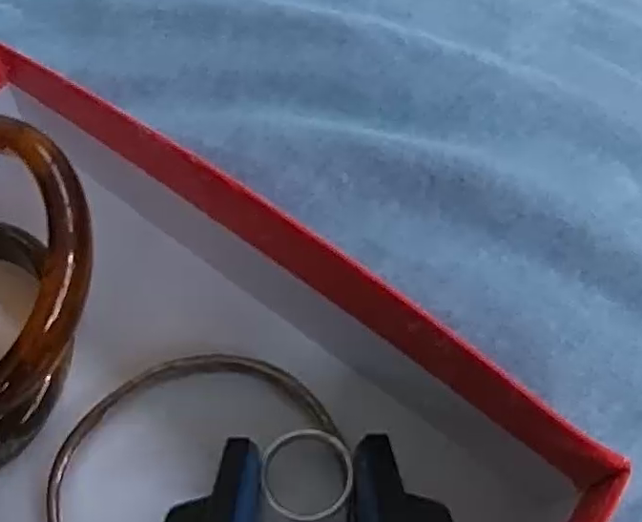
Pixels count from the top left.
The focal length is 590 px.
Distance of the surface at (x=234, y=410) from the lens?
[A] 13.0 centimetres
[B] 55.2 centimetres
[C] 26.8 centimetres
A

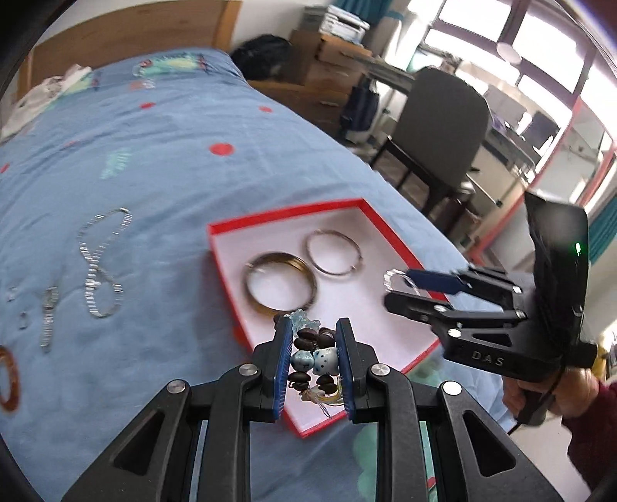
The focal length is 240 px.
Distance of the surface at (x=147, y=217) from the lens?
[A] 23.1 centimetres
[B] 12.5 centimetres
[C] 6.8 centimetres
A

